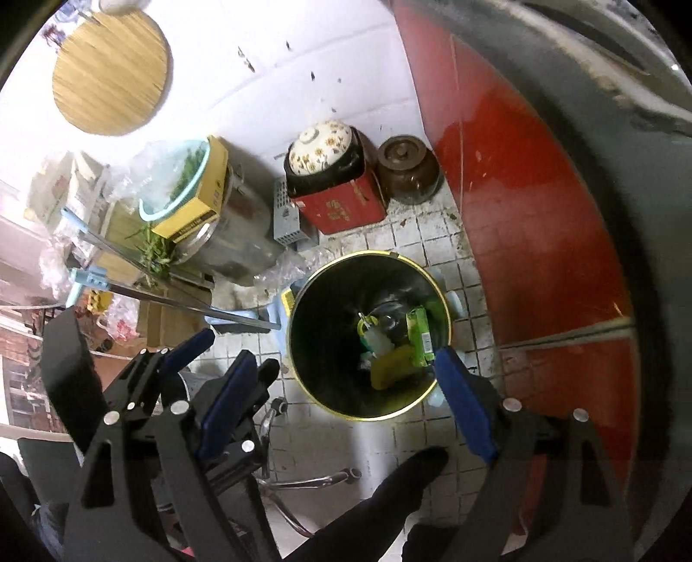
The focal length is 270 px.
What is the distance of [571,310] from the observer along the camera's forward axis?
19.1 cm

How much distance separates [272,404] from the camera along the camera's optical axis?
88.0cm

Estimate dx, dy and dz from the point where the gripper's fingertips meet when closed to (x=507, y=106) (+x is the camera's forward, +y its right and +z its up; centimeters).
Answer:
(6.5, 16.7, 22.4)

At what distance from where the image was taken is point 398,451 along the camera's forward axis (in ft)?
2.345

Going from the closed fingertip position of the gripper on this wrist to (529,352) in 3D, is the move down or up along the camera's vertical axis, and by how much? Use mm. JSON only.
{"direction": "down", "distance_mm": 74}

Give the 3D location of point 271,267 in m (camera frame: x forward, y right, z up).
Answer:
(1.003, -0.298, 0.064)

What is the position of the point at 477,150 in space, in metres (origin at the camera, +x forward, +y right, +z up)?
(0.358, 0.214, 0.221)

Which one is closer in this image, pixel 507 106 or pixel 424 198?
pixel 507 106

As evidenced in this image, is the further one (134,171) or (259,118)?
(259,118)

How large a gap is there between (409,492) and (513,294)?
571 mm

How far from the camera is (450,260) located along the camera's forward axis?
822 millimetres

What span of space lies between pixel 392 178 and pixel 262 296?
2.221 feet

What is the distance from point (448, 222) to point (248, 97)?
30.76 inches

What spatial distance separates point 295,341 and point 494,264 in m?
0.407

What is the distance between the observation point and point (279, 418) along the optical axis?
0.886 m

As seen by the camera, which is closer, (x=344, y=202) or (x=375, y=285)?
(x=375, y=285)

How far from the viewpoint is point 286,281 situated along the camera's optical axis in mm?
933

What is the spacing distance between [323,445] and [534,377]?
0.737m

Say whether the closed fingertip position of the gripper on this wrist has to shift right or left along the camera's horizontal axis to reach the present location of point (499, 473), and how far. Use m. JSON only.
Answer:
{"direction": "right", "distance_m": 0.037}

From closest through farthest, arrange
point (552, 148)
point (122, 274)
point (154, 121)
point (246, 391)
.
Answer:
point (246, 391) < point (552, 148) < point (154, 121) < point (122, 274)

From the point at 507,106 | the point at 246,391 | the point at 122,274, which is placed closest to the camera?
the point at 246,391

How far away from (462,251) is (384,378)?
534 millimetres

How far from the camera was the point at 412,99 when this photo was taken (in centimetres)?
70.1

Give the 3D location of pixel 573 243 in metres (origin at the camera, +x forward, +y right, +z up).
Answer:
(0.167, 0.197, 0.036)

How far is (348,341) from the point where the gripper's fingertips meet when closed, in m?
0.451

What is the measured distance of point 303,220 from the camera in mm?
923

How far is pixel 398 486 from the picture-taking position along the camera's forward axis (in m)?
0.553
